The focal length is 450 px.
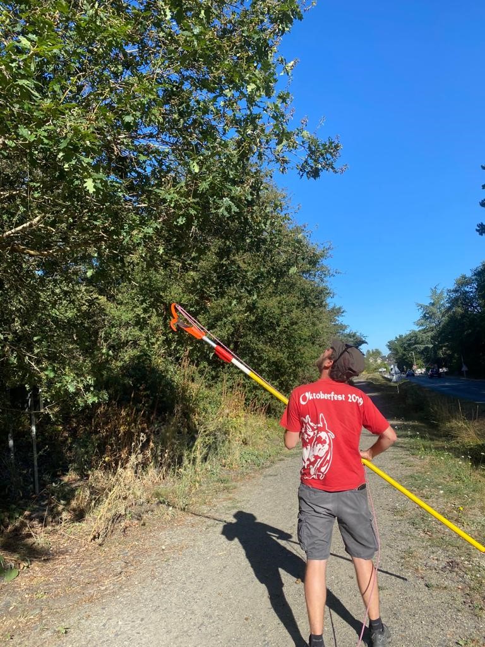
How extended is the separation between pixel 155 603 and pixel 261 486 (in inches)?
156

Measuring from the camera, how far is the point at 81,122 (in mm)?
3061

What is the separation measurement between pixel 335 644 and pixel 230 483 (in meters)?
4.70

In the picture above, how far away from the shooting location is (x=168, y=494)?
6410mm

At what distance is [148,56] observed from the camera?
488cm

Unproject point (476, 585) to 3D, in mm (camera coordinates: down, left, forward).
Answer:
(2017, -1803, 3434)

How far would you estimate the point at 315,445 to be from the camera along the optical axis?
282cm

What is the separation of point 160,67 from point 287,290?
12.8 m

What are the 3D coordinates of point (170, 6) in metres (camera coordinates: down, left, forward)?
(-2.98, 0.67, 4.18)

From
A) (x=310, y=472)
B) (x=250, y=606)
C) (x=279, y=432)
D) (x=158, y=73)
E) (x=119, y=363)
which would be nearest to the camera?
(x=310, y=472)

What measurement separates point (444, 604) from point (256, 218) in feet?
14.6

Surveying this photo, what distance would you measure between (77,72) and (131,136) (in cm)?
70

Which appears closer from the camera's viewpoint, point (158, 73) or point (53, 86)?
point (53, 86)

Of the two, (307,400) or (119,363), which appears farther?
(119,363)

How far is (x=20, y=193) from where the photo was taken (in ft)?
13.9

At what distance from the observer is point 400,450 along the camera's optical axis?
33.1 feet

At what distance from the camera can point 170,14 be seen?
13.7 feet

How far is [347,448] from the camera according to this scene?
2787 millimetres

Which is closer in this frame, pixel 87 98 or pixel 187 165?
pixel 87 98

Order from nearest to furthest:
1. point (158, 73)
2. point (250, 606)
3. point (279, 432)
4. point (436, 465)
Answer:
1. point (250, 606)
2. point (158, 73)
3. point (436, 465)
4. point (279, 432)

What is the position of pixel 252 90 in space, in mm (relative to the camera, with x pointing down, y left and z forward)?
(-2197, -92, 4195)

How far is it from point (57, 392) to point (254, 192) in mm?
3358

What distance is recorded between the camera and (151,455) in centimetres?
788
